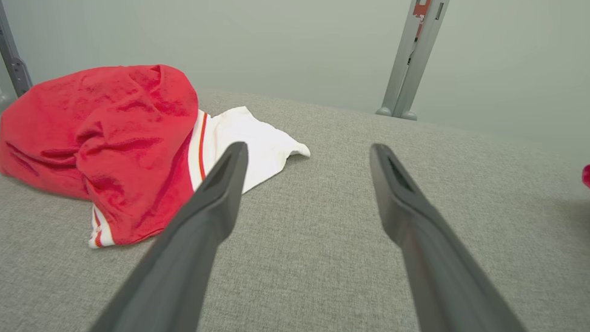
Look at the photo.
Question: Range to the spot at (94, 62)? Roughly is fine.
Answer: around 29 in

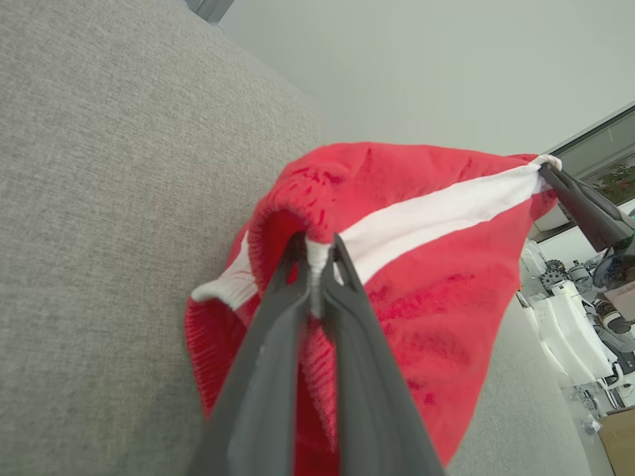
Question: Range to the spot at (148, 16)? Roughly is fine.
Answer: around 8 in

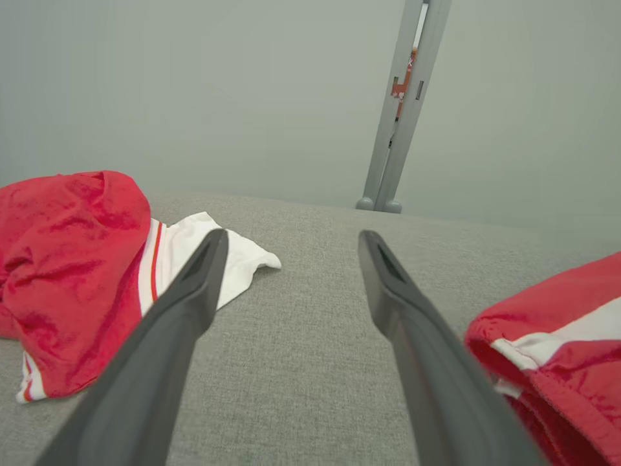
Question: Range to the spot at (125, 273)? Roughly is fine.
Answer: around 9 in

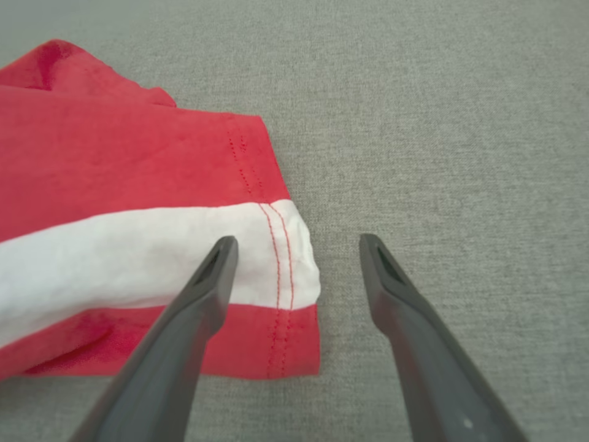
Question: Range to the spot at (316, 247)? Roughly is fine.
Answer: around 5 in

